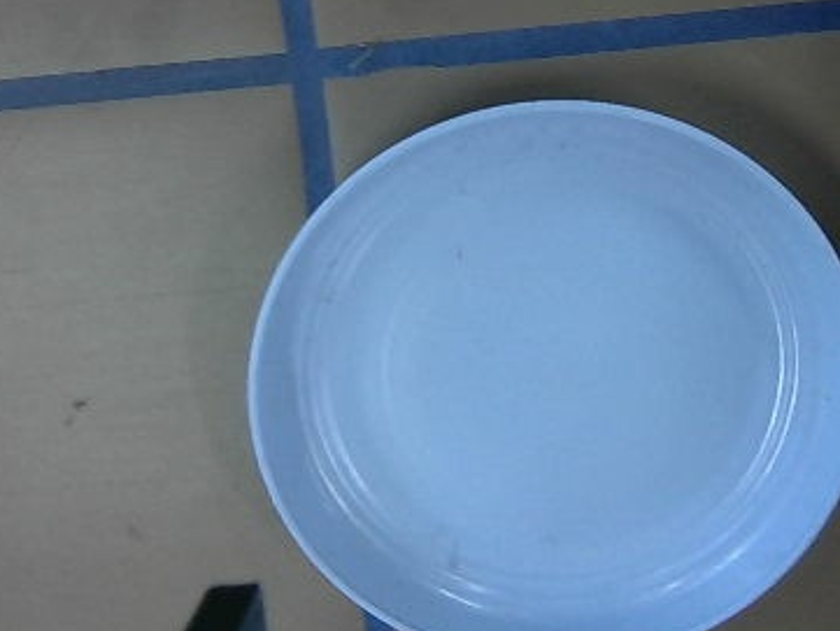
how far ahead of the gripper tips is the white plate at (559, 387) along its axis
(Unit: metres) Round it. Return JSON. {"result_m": 0.21}
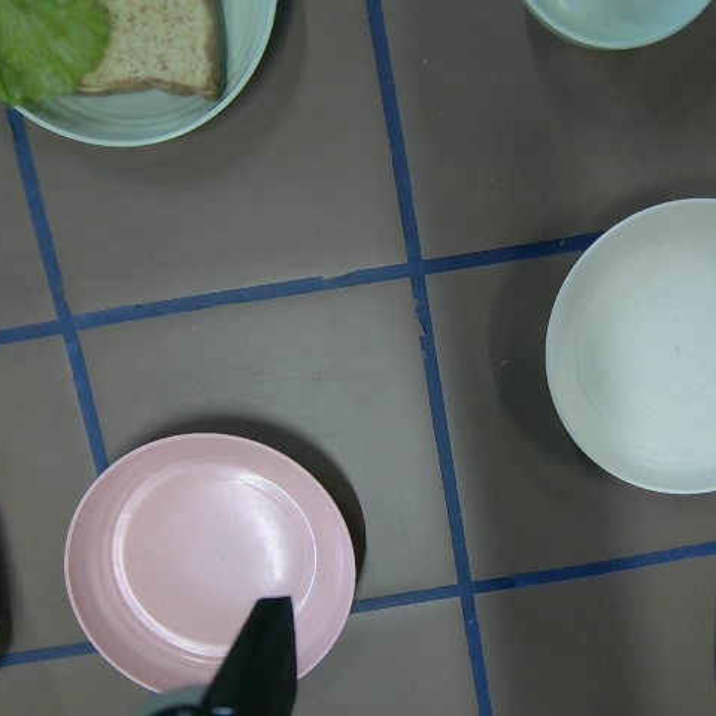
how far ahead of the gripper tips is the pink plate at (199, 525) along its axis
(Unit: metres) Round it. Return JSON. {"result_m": 0.33}
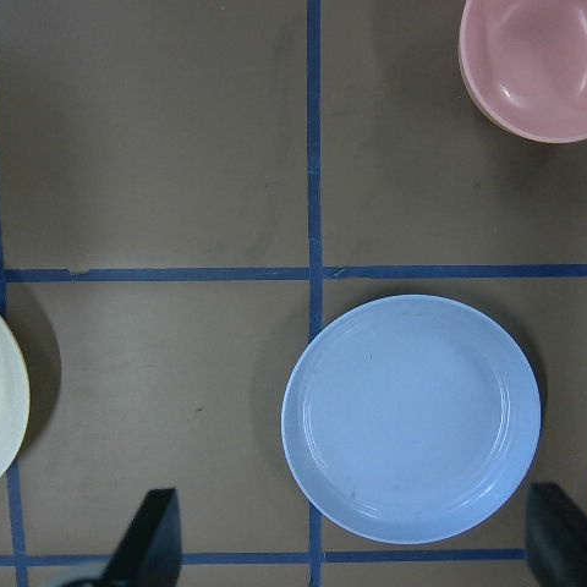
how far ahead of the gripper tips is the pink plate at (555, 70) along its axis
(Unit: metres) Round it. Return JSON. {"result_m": 0.28}
